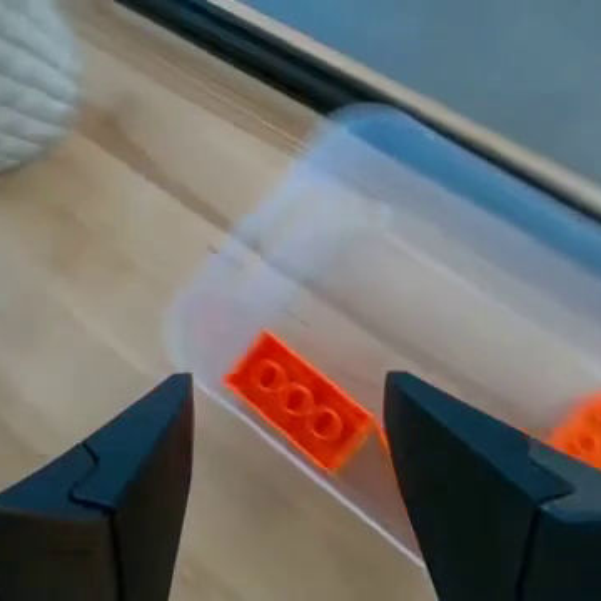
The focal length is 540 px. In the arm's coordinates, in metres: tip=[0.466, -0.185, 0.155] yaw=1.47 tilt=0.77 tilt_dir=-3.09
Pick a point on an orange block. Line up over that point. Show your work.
Orange block: pixel (324, 423)
Where the gripper would land: (314, 465)
Offset right in the picture ≈ 0.005 m
Offset up in the picture ≈ 0.019 m
Picture right, in the arm's axes = (cos(yaw), sin(yaw)) = (cos(1.47), sin(1.47)) = (0.101, 0.995)
Picture up, in the arm's axes = (-sin(yaw), cos(yaw)) = (-0.995, 0.101)
Move = offset right × picture right + offset up × picture up = 0.005 × (0.101, 0.995) + 0.019 × (-0.995, 0.101) = (-0.018, 0.007) m
Goal = tip + move = (0.466, -0.185) + (-0.018, 0.007) = (0.448, -0.178) m
Distance to move = √((-0.018)² + 0.007²) = 0.019 m
Lined up to begin with (within 0.02 m)? 0.019 < 0.02, so yes
